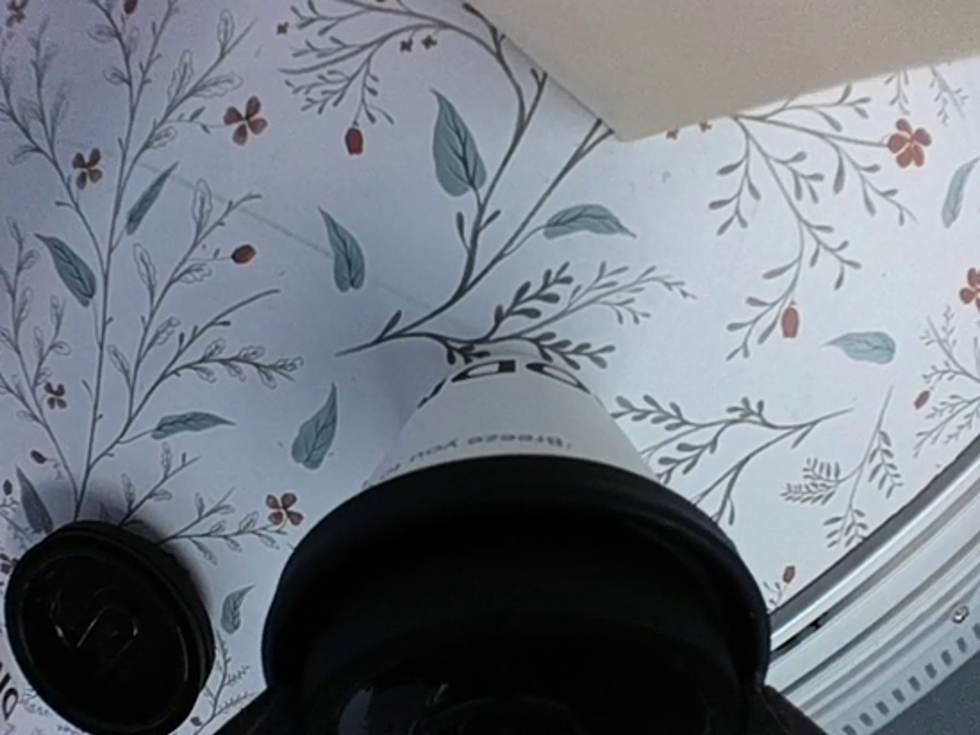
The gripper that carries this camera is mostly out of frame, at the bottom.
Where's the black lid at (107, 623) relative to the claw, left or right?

Left, judging by the image.

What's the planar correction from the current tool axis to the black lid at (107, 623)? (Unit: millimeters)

You'd move 164 mm to the left and 72 mm down.

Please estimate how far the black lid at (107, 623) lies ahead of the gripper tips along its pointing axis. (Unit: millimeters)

Roughly 77 mm.

